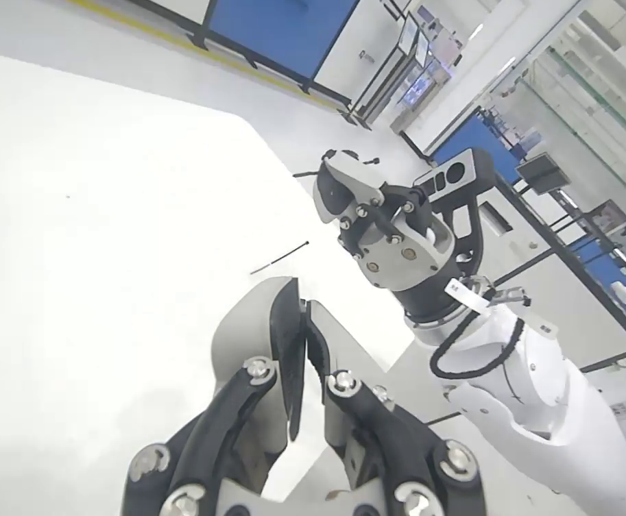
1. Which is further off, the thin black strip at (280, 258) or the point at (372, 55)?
The point at (372, 55).
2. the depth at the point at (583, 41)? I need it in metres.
Approximately 3.619 metres.
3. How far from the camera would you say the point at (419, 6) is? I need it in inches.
Approximately 149.1 inches.
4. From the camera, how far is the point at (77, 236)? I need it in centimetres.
Approximately 29.2 centimetres.
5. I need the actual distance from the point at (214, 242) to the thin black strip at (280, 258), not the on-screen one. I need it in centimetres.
Approximately 9.7 centimetres.
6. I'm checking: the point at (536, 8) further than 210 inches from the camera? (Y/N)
N.
